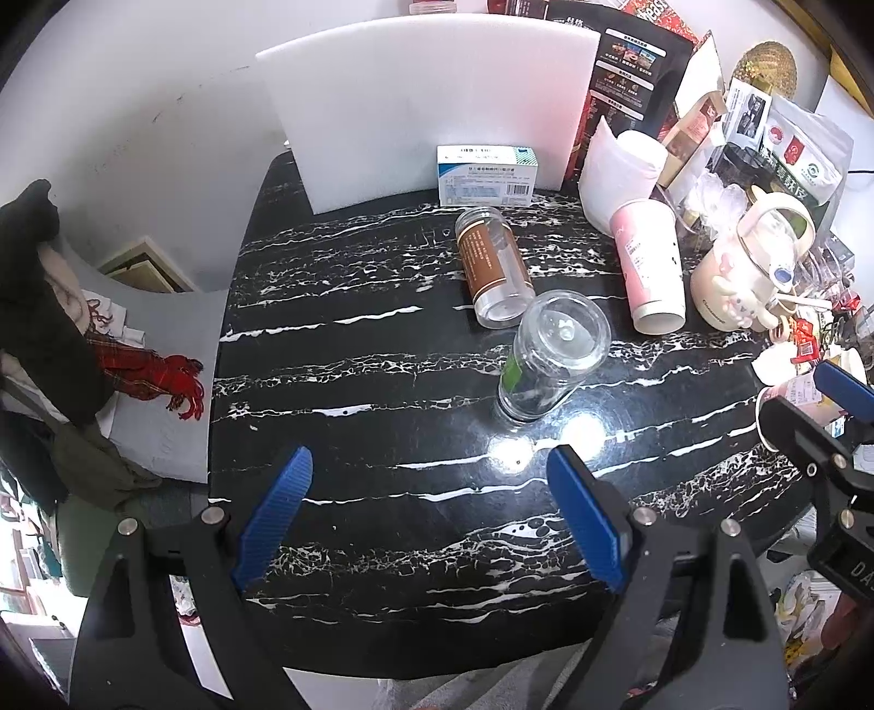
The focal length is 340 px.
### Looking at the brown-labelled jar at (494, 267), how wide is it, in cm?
5.7 cm.

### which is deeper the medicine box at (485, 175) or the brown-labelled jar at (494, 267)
The medicine box.

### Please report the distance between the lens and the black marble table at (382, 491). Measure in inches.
11.1 in.

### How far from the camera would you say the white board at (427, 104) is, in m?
0.307 m.

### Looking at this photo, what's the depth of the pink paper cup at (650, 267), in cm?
28.8 cm.

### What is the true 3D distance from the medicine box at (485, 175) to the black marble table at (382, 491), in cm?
36.7 cm.

